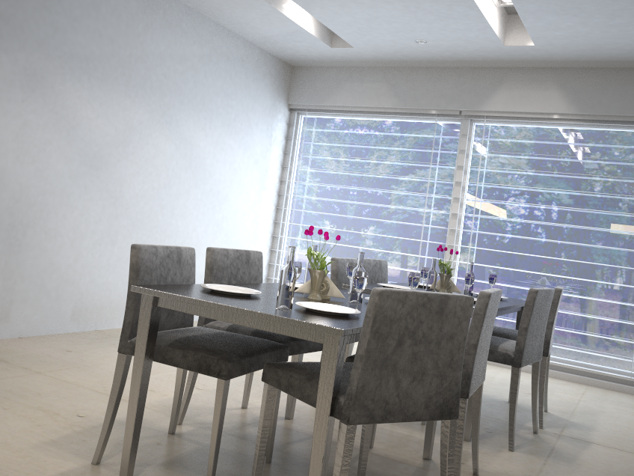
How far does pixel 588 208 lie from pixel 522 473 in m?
3.13

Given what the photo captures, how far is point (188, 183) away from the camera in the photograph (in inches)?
211

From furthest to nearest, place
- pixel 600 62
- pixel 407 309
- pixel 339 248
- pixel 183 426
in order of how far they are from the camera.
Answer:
pixel 339 248, pixel 600 62, pixel 183 426, pixel 407 309

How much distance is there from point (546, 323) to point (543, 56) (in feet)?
8.48

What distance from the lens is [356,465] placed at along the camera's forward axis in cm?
268

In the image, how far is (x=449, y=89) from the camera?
19.0 ft

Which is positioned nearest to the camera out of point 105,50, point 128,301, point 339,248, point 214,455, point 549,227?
point 214,455

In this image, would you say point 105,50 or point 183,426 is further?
point 105,50

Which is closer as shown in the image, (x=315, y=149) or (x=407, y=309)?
(x=407, y=309)

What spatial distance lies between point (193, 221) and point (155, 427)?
2.86 metres

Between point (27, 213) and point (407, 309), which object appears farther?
point (27, 213)

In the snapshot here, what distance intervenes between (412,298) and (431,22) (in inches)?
132

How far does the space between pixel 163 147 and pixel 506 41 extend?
9.07ft

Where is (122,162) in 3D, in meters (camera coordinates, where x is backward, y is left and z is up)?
(-4.68, 1.38, 0.54)

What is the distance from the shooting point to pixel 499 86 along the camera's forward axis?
560 centimetres

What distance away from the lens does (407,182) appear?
6117 mm

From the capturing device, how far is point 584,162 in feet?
17.8

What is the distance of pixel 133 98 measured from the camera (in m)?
4.68

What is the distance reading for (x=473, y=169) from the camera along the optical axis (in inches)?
230

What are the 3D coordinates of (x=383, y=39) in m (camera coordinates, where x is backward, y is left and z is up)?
(-5.25, -0.54, 1.60)

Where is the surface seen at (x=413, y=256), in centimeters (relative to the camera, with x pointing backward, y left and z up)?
(-605, -88, -16)

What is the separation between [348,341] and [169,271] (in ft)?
2.84

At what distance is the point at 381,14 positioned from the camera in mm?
4670
